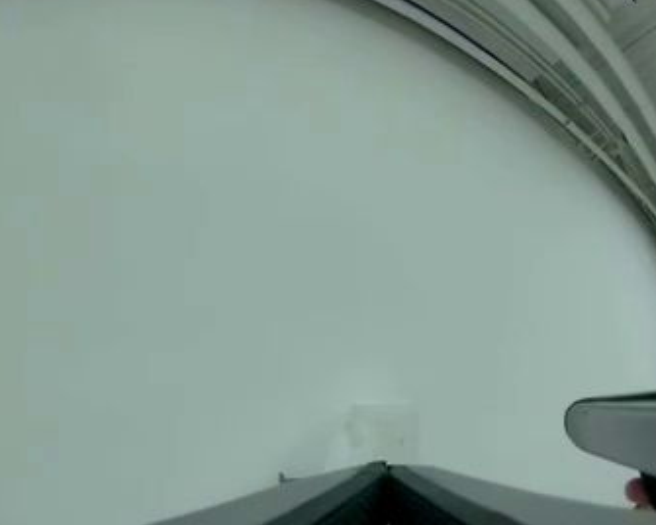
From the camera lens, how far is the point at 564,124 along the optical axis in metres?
1.19

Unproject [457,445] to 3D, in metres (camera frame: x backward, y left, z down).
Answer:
(-0.425, -0.224, 0.322)

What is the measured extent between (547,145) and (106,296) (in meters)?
1.68

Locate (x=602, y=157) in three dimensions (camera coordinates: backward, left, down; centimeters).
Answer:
(-129.6, -156.0, -70.2)

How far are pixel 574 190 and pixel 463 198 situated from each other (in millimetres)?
937

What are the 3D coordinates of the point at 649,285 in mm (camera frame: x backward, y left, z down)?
(-1281, -2089, 47)

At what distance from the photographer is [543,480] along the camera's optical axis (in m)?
0.45

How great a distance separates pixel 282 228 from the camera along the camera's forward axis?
489 mm

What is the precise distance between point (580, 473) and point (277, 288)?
917 mm

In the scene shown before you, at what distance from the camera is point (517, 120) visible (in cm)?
112.3

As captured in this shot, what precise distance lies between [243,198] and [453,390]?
1.623 feet

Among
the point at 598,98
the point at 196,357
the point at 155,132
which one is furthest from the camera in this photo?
the point at 598,98

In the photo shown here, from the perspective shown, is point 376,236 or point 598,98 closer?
point 376,236

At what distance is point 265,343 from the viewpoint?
15.85 inches

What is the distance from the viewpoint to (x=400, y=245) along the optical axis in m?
0.56

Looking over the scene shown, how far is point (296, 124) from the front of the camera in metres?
0.60

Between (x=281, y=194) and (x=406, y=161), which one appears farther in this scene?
(x=406, y=161)

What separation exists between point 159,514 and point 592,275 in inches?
56.24

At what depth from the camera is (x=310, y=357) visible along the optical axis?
16.32 inches

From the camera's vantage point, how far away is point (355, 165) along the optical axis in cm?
60.6

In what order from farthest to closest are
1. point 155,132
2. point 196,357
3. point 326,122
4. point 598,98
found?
point 598,98 → point 326,122 → point 155,132 → point 196,357

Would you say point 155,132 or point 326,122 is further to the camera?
point 326,122

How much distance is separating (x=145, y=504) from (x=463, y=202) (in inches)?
33.06
